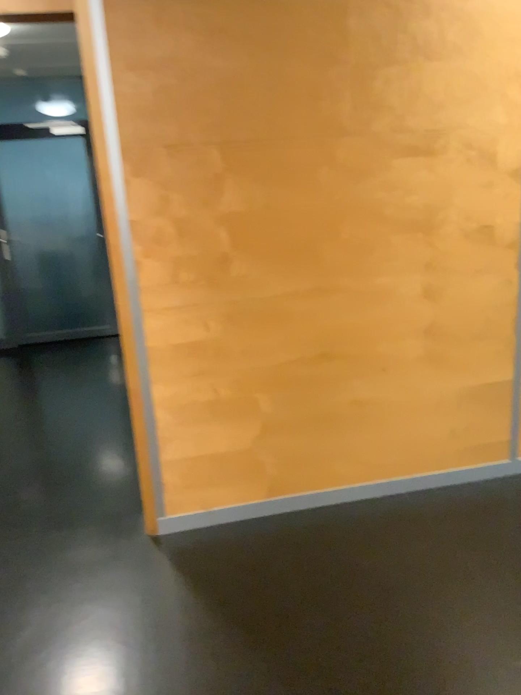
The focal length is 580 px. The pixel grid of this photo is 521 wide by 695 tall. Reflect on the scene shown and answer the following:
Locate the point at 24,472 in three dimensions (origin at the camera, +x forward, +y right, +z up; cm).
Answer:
(304, -123, -70)

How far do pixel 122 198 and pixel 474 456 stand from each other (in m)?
1.94

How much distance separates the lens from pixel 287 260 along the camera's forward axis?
2.29 metres

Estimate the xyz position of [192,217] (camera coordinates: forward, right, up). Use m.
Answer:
(2.17, -0.25, 0.46)

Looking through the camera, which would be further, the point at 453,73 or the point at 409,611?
the point at 453,73

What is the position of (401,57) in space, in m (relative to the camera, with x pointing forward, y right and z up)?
(2.18, 0.54, 1.07)

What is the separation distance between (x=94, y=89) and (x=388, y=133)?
1.10m

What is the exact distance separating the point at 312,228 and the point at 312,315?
351 millimetres

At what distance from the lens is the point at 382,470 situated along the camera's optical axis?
2627 mm

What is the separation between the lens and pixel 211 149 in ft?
6.96

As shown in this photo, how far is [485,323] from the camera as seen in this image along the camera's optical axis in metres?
2.57

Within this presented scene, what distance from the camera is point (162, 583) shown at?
6.93 feet

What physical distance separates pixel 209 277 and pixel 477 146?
121 cm

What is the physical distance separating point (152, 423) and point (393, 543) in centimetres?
106

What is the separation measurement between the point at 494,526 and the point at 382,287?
3.46ft

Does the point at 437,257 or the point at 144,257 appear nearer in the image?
the point at 144,257

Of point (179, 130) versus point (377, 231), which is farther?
point (377, 231)

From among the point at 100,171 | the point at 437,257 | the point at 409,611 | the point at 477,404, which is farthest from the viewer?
the point at 477,404

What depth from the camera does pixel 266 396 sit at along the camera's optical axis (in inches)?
95.3

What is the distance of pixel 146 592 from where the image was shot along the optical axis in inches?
81.7

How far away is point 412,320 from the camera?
247 centimetres

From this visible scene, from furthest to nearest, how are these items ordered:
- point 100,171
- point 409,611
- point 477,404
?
point 477,404, point 100,171, point 409,611

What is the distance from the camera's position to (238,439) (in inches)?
96.1
